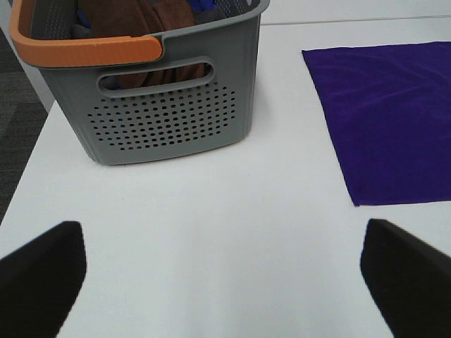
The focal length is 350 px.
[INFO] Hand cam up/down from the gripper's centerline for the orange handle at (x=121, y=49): up
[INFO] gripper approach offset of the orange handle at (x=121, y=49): 21.5 cm
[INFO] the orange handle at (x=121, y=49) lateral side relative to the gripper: left
